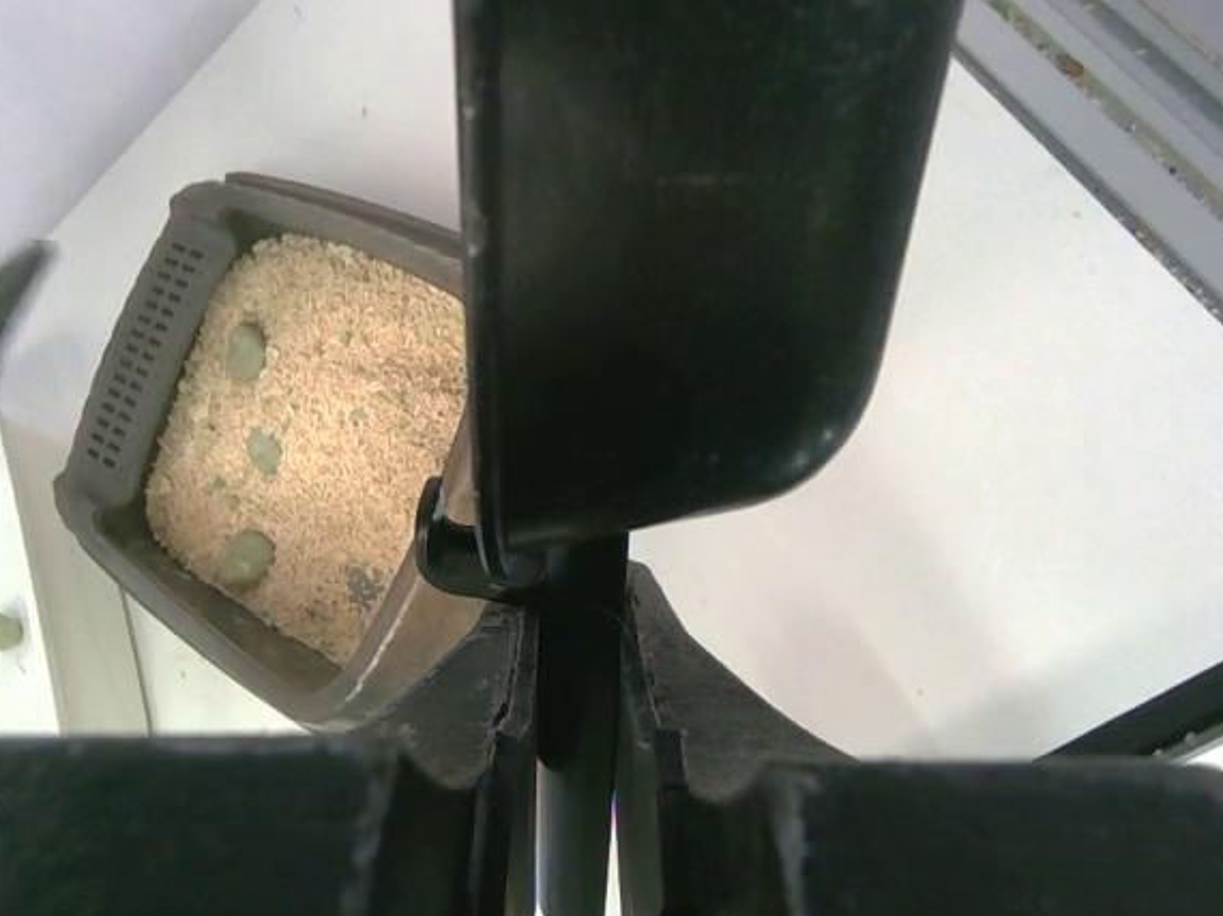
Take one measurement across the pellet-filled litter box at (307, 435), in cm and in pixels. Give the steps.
True size ≈ 26.0 cm
Endpoints: (223, 665), (391, 212)
Apparent size = √((391 − 223)² + (665 − 212)²) = 483 px
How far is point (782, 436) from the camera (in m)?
0.085
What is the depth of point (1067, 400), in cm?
35.7
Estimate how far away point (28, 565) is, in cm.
61.2
